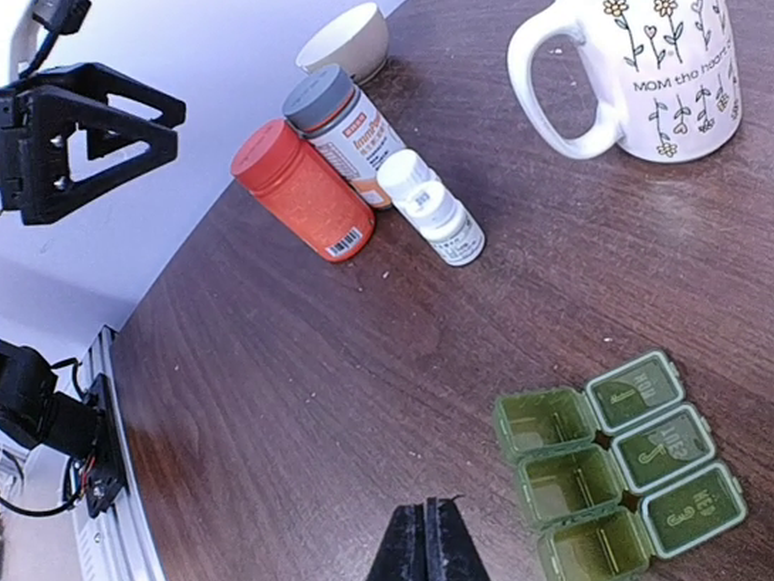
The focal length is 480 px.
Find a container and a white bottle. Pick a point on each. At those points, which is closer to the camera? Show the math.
Container: pixel (281, 171), depth ≈ 29.9 cm
White bottle: pixel (433, 210), depth ≈ 26.2 cm
Depths: 26.2 < 29.9
Closer: white bottle
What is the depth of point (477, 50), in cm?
44.0
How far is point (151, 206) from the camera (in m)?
0.593
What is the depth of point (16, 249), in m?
0.486
